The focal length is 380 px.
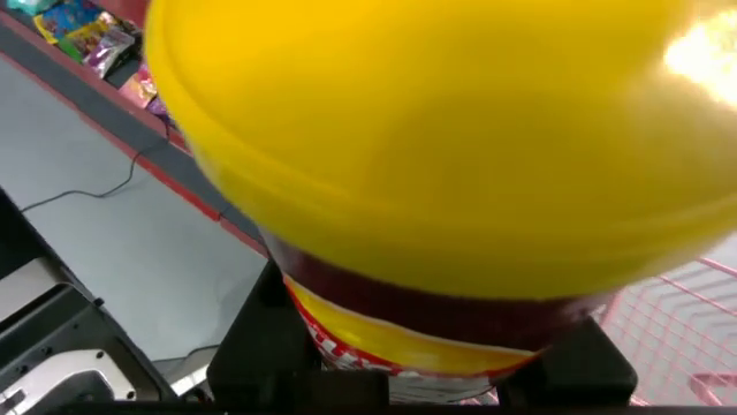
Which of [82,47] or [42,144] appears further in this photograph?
[42,144]

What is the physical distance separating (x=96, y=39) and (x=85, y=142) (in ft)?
2.04

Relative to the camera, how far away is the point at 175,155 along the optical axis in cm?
134.6

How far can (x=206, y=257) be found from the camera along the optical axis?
4.211 feet

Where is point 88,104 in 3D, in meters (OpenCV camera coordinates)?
(-1.088, -0.407, 1.485)

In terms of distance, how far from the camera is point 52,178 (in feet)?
4.79

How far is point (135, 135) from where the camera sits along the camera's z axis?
1.40 m

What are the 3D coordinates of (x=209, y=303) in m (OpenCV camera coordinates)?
(-0.504, 0.307, 1.220)

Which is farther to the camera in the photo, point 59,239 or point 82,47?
point 59,239

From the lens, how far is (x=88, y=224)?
1389mm

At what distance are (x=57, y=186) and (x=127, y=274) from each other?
0.50 meters

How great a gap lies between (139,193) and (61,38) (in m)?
0.54

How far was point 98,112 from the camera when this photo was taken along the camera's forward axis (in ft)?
4.80

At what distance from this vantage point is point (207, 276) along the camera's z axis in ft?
4.13

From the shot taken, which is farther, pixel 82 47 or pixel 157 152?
pixel 157 152

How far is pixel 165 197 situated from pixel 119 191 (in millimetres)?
199

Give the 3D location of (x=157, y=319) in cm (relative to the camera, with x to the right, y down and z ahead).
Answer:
(-67.0, 35.8, 121.8)

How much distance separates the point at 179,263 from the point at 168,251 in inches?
2.47

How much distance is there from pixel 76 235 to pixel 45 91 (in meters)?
0.73

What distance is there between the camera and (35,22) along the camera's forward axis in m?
1.08

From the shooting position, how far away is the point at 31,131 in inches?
61.12
